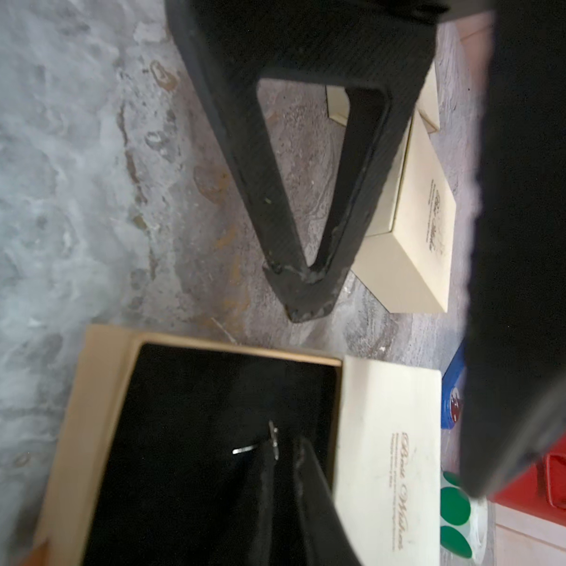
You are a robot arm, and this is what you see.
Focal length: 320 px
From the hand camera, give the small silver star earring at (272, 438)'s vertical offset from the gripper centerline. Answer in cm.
up: 0.8 cm
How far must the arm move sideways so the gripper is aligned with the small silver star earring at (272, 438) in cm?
left: 0.5 cm
